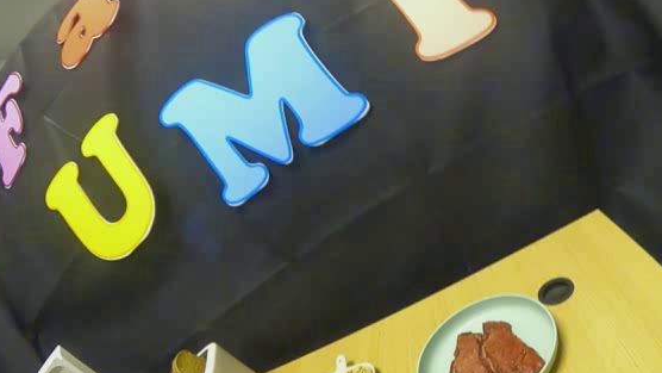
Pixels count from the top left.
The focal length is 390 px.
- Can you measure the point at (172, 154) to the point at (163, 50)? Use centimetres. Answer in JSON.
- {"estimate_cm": 25.0}
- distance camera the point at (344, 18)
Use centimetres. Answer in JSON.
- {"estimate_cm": 64.6}
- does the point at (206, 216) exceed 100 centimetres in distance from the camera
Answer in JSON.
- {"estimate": false}
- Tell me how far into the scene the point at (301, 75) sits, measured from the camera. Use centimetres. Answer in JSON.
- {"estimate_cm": 68.6}
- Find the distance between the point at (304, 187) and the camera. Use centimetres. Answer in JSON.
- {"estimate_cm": 73.1}
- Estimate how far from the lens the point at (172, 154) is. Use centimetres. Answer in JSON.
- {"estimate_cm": 74.4}
